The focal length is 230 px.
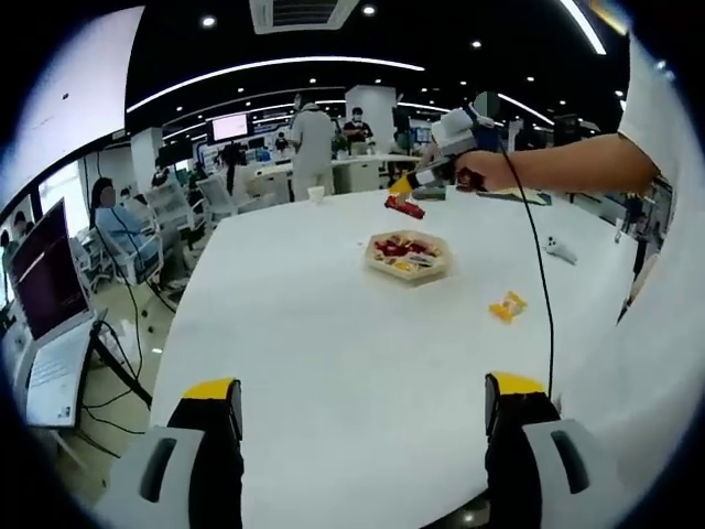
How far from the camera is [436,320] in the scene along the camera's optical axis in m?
0.377

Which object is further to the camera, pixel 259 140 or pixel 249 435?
pixel 259 140

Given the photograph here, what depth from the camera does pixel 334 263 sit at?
0.551m

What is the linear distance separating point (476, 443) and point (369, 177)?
3.033 meters

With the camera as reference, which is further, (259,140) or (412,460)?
(259,140)

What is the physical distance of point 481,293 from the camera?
16.83 inches

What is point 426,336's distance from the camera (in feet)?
1.139

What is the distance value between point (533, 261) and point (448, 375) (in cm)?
46.9

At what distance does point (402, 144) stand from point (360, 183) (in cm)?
149.5

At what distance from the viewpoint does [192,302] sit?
0.439 metres

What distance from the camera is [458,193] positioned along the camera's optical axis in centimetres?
114.3

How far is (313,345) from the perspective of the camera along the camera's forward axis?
13.58 inches

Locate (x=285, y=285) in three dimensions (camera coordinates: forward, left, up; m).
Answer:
(0.485, 0.157, -0.033)

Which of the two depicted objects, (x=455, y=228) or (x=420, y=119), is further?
(x=420, y=119)

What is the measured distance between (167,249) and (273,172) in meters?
1.520

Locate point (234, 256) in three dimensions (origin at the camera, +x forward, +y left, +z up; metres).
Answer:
(0.624, 0.371, 0.043)

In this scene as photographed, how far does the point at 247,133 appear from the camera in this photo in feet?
7.491

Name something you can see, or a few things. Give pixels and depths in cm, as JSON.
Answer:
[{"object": "tray", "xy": [380, 265], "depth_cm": 49.8}]
